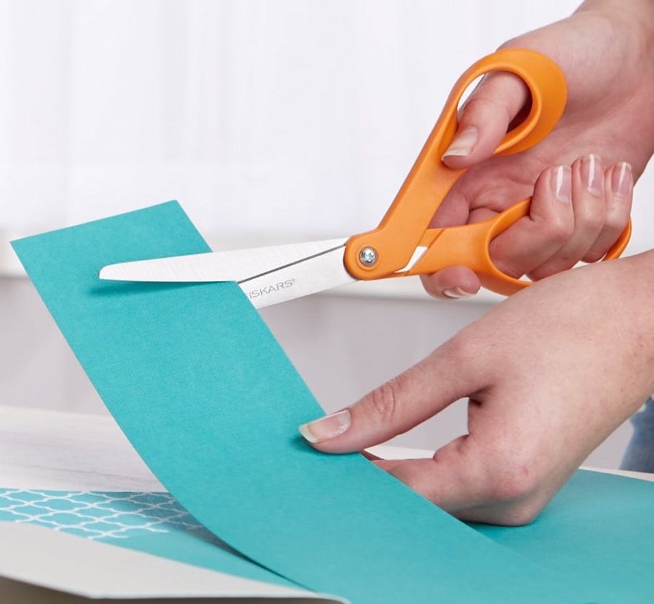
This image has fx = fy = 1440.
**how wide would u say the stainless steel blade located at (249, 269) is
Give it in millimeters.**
21 mm.

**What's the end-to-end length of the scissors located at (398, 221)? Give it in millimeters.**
189 mm.

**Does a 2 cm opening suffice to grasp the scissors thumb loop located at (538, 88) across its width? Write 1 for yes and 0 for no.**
0

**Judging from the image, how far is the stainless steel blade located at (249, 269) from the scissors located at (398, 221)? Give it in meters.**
0.074 m.

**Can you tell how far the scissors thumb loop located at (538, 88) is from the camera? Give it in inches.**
22.5 in.

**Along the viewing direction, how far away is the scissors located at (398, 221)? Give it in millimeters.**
561 mm.

